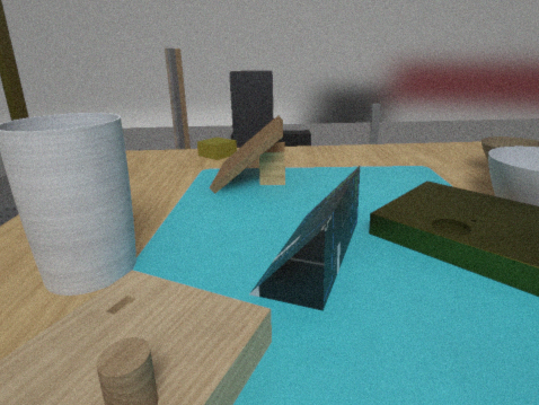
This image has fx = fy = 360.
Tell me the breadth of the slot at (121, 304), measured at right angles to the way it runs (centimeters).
0.8

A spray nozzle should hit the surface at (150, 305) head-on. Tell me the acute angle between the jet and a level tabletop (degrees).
90

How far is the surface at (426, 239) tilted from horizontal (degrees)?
90

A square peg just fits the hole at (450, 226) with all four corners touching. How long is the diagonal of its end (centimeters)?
3.1

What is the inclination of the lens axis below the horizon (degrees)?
23

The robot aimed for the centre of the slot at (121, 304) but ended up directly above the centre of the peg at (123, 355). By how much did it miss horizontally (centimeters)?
7.2

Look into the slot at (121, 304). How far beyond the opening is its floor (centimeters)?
0.5

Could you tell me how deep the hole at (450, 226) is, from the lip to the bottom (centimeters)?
0.4

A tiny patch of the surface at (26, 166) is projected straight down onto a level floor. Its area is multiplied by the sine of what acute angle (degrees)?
1

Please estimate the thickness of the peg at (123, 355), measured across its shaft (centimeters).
1.9

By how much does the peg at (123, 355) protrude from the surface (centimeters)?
2.7

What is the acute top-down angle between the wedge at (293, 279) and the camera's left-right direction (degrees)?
68

